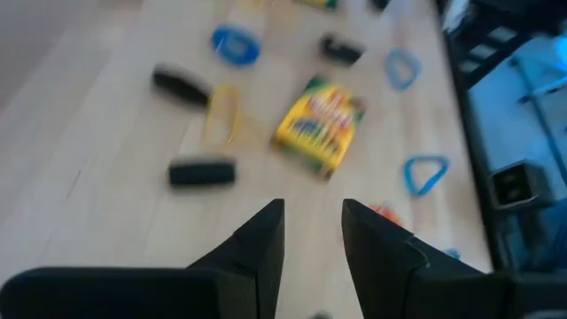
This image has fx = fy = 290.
[request] The black clip, length end to end? Tell me briefly.
[reply] It comes to about 5.3 cm.
[request] Which sits in front relative to the camera, the black clip or the crayon box? Tell me briefly.
[reply] Should be the black clip.
[request] Give the 3D distance separating the crayon box at (320, 126) and the black clip at (203, 173). Tell me briefly.
[reply] 13.1 cm or so.
[request] Check whether the black clip measures more than 5 cm from side to side. Answer yes or no.
[reply] No.
[request] Across, is the crayon box bigger than 4 cm? Answer yes or no.
[reply] Yes.
